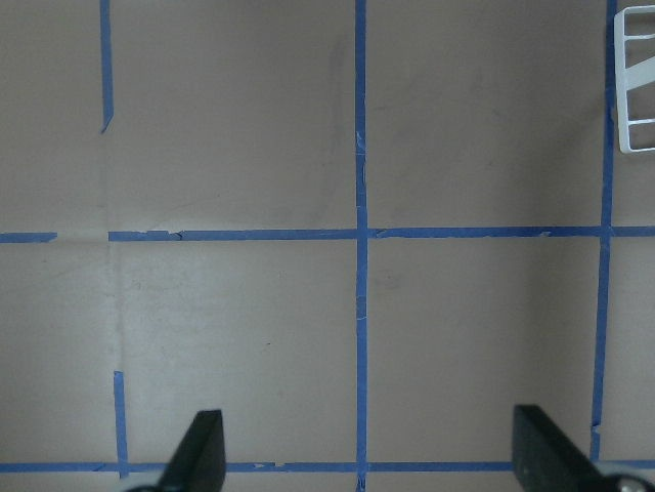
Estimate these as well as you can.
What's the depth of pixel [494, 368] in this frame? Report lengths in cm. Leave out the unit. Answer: 48
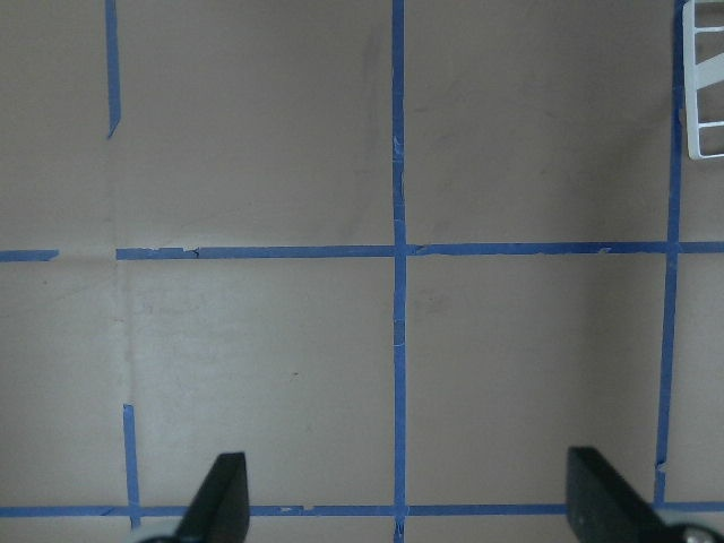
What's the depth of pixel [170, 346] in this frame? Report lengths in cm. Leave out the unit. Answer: 47
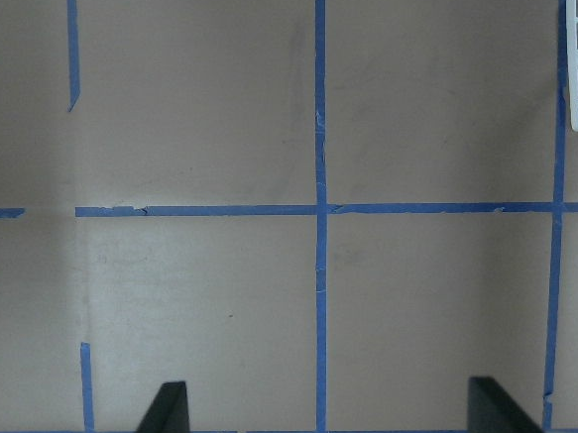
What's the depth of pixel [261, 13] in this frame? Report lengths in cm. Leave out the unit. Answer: 45
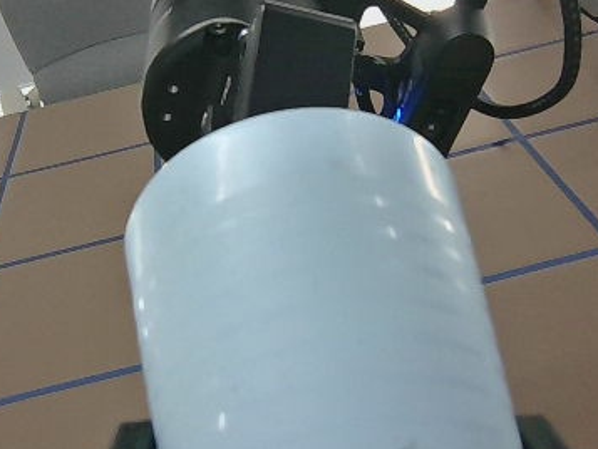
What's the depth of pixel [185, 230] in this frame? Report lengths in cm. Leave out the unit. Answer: 14
